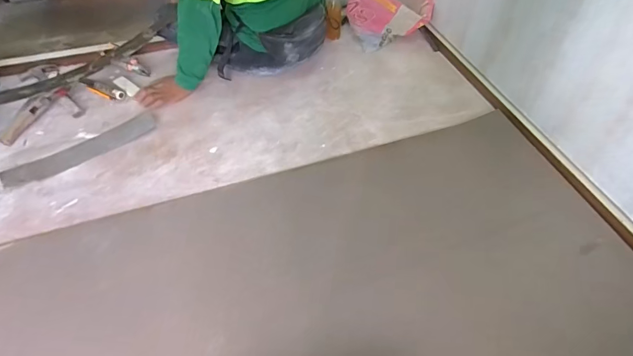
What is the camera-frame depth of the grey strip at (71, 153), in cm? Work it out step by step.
Edge pixels: (1, 184), (157, 119)
True size across the view ≈ 45.8 cm
Size in the image = √((157 - 1)² + (184 - 119)²) = 169 px
Focal length ≈ 380 px
Distance = focal length × true size / size in the image = 380 × 45.8 / 169 = 103.0 cm
